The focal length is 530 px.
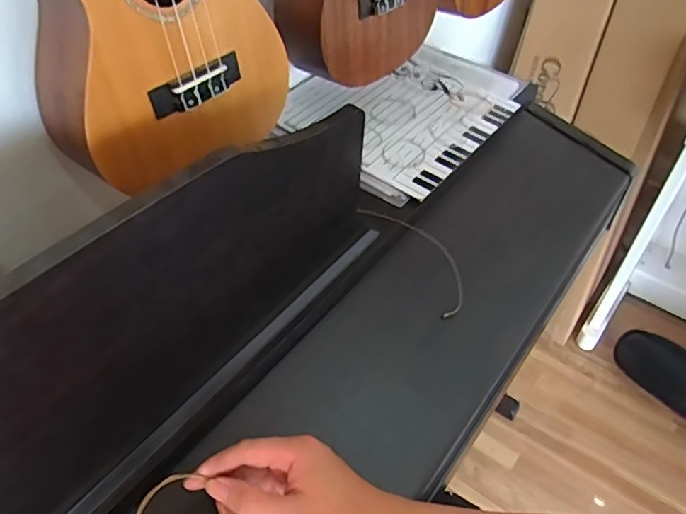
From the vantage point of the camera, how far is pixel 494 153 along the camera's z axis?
669mm

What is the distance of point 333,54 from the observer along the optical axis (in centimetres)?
58.6

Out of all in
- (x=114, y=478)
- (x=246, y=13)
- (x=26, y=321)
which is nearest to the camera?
(x=26, y=321)

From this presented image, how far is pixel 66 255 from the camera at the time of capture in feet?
1.000

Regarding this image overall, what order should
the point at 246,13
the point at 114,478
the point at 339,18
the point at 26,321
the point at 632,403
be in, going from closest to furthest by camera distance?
the point at 26,321
the point at 114,478
the point at 246,13
the point at 339,18
the point at 632,403

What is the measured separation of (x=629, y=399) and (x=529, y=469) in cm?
33.3

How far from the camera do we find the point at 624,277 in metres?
1.309

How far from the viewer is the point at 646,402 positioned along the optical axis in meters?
1.234

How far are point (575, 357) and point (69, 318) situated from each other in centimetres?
130.1

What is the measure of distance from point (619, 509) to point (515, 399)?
32.1 cm

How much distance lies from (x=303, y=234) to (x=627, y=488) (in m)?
1.033

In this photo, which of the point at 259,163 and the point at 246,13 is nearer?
the point at 259,163

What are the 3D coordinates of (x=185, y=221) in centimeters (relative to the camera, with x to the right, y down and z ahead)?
(-10.4, -2.3, 36.6)

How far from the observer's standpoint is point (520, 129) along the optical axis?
71.9 centimetres

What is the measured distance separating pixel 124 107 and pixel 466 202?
0.368 metres

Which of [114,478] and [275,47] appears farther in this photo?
[275,47]

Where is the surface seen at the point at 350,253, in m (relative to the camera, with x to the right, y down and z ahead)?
(0.009, -0.003, 0.545)

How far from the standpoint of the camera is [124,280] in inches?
13.47

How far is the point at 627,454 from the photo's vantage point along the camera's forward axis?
1120mm

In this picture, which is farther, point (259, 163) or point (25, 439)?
point (259, 163)

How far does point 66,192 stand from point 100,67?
0.179 meters

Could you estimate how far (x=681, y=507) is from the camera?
1047 mm

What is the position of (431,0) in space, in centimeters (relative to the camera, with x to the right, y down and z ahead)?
(11.5, -32.5, 69.0)
